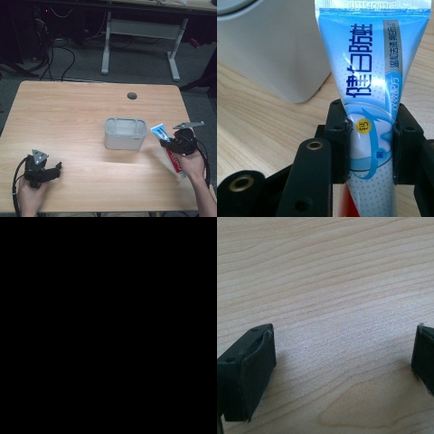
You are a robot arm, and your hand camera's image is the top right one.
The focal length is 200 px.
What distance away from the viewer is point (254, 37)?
0.109m

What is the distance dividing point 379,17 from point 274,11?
5.5 cm

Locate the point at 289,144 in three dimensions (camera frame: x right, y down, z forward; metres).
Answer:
(-0.033, 0.033, 0.185)

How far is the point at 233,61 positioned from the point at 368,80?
0.420 feet

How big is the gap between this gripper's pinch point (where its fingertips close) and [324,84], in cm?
9.8

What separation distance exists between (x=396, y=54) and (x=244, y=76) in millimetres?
182

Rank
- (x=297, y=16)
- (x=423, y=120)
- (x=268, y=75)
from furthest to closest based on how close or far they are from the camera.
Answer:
(x=423, y=120)
(x=268, y=75)
(x=297, y=16)

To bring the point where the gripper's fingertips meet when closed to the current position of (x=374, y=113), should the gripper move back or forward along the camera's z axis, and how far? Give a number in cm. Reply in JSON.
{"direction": "back", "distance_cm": 2.8}

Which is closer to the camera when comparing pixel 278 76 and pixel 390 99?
pixel 390 99

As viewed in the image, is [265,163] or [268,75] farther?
[265,163]

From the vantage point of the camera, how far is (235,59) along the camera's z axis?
0.151 m

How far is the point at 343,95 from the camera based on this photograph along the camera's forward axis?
3.39 inches

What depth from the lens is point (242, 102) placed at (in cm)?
21.2

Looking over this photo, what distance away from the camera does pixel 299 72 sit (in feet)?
0.514

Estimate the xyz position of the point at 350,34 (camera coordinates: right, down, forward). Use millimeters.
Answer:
(11, -33, 86)

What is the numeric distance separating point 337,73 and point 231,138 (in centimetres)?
15.3

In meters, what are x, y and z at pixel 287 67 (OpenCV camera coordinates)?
(-0.026, -0.029, 0.144)

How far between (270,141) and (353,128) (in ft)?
0.410

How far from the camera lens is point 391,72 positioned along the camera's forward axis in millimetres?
83

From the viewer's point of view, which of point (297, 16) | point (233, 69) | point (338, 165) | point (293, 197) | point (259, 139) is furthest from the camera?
point (233, 69)

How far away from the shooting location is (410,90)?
179mm

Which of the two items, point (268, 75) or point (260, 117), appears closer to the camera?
point (268, 75)

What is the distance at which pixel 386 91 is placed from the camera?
8.3 cm

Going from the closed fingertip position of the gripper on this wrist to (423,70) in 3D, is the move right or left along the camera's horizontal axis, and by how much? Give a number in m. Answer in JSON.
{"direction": "right", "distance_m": 0.074}

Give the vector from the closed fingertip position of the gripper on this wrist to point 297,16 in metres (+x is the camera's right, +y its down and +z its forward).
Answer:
(-0.039, -0.062, 0.012)

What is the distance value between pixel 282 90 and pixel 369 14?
101 millimetres

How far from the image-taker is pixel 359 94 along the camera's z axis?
8.4 cm
